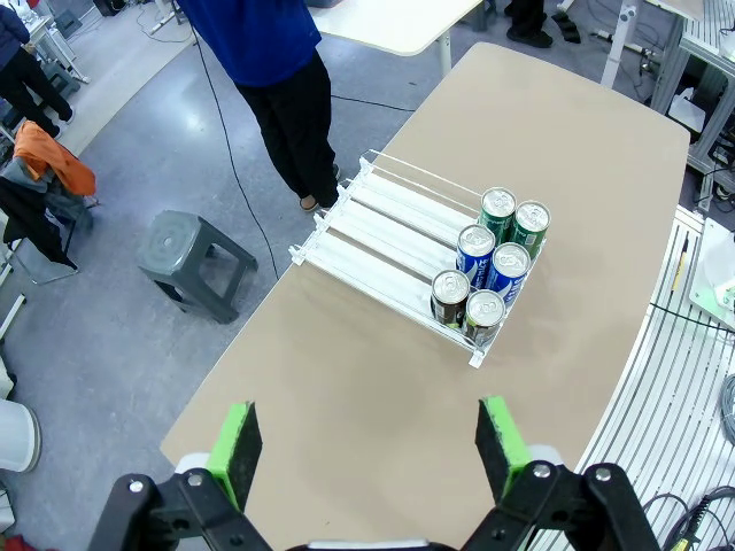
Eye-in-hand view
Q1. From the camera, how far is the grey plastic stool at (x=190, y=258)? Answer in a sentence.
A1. The grey plastic stool at (x=190, y=258) sits about 1.41 m away.

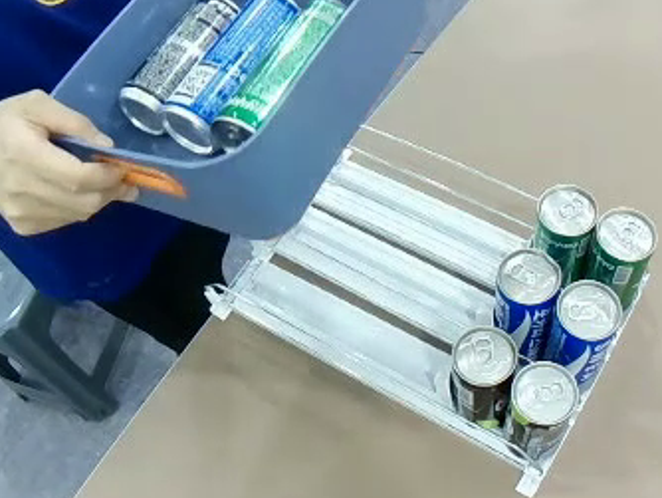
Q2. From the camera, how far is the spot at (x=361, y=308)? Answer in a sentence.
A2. The spot at (x=361, y=308) sits about 0.72 m away.

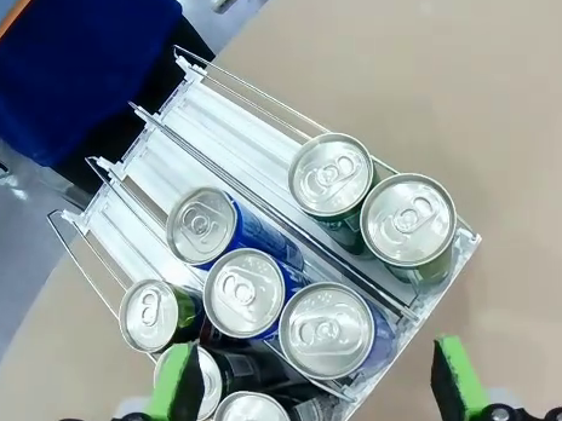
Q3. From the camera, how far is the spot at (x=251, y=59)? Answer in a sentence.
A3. The spot at (x=251, y=59) sits about 0.49 m away.

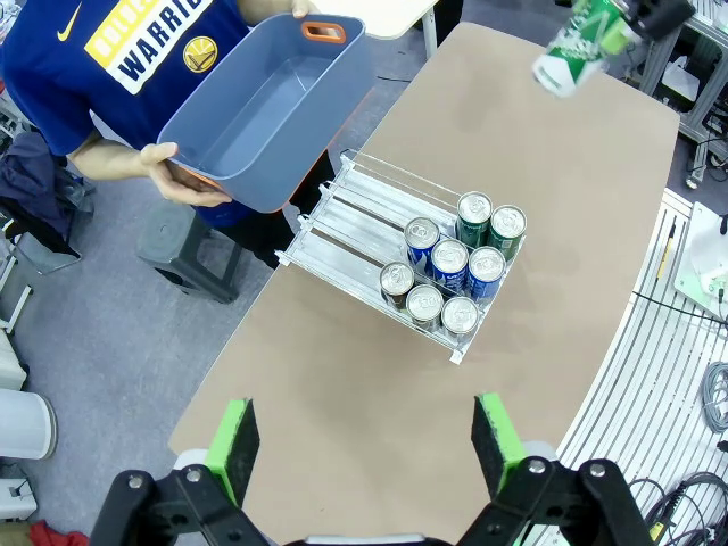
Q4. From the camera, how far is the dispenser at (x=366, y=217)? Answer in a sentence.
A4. The dispenser at (x=366, y=217) sits about 0.76 m away.

